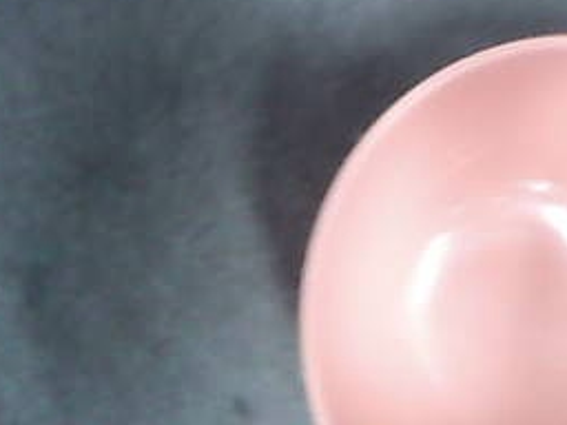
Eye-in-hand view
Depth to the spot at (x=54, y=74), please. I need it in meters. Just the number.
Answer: 0.251
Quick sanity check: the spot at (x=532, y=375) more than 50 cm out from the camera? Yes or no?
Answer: no
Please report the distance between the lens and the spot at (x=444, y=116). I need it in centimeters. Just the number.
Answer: 21.1
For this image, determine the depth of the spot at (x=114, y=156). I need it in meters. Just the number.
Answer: 0.249
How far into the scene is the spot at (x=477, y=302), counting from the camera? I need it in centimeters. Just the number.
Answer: 24.7
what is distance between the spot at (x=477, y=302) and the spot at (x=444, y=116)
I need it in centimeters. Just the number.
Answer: 5.8
